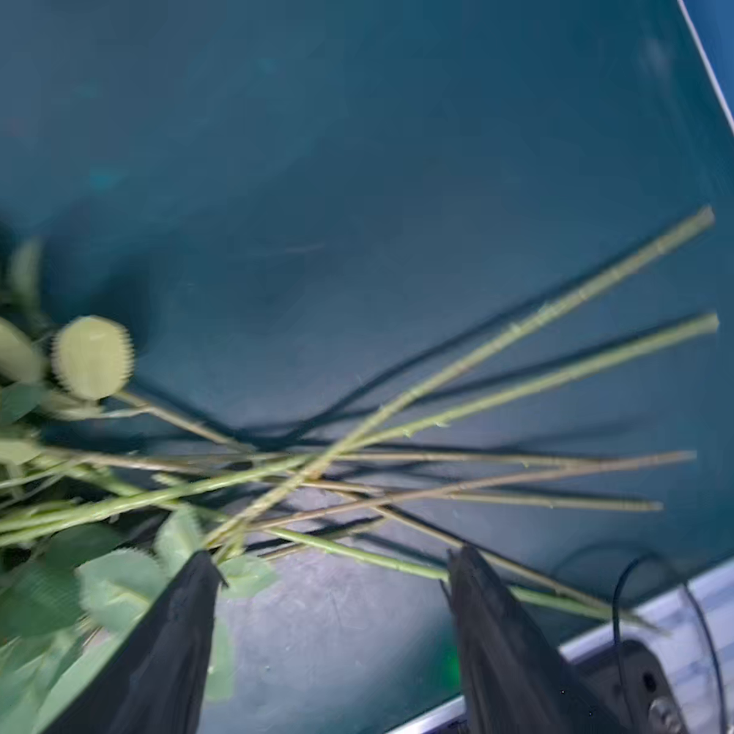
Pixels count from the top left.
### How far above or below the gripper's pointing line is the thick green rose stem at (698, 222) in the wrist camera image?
up 1.6 inches

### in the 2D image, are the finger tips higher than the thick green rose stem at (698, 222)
no

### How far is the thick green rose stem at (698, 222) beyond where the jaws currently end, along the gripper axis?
7.1 inches

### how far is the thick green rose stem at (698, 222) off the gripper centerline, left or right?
right 8.2 inches

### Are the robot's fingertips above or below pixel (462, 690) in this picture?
above

